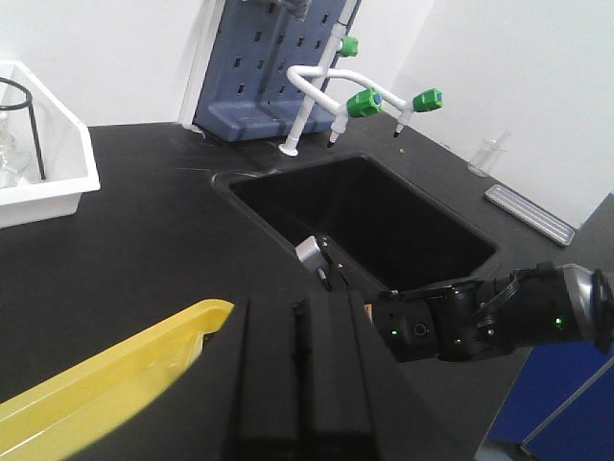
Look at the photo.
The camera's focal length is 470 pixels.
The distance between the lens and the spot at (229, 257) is 66.8 centimeters.
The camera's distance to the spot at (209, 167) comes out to 85.1 centimeters.
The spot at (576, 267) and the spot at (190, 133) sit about 73.4 centimeters from each other.
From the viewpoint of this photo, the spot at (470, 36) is 139.4 centimeters away.
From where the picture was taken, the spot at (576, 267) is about 36.7 centimeters away.
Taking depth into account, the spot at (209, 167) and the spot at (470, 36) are 95.9 centimeters apart.
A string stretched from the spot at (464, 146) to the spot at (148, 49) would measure 101.7 centimeters.
